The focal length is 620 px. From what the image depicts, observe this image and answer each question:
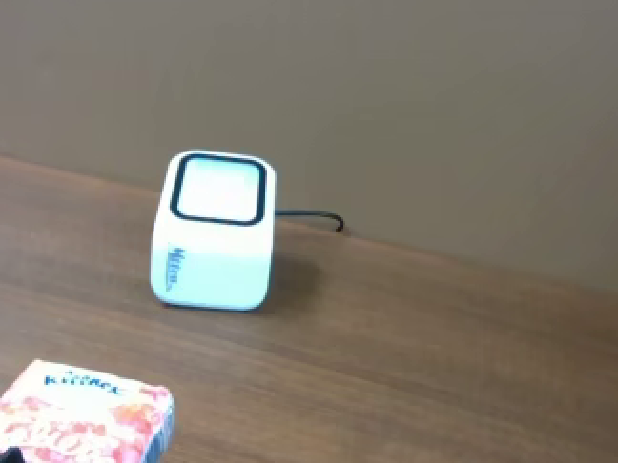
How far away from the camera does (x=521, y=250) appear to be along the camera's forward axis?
0.603 metres

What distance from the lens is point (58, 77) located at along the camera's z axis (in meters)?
0.664

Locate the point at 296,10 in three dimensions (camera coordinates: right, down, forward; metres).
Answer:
(-0.011, -0.201, 0.574)

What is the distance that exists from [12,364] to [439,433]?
0.886 feet

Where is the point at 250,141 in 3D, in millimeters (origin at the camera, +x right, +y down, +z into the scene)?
(-58, -90, 635)

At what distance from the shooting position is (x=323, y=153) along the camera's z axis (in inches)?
24.36

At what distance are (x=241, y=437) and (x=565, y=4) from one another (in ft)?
1.404

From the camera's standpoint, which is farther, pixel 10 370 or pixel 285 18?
pixel 285 18

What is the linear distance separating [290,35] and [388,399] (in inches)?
13.81

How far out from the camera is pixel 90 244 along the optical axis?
546mm

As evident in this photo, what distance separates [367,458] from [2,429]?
0.711 ft

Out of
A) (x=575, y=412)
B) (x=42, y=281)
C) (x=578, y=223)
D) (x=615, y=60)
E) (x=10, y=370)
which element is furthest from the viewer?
(x=578, y=223)

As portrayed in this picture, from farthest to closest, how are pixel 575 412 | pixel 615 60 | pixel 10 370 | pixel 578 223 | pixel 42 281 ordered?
pixel 578 223 → pixel 615 60 → pixel 42 281 → pixel 575 412 → pixel 10 370

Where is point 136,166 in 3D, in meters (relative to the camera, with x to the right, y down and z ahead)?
(-0.186, -0.070, 0.681)

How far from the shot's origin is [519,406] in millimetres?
412

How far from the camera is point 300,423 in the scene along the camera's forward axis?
1.216ft

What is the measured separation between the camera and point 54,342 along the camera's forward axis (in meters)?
0.415

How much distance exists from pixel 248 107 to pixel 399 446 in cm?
37.7

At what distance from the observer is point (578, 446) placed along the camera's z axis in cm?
38.1

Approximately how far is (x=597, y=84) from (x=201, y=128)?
37.7 centimetres

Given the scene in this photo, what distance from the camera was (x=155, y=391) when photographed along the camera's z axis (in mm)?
222

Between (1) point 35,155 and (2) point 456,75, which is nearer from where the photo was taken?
(2) point 456,75
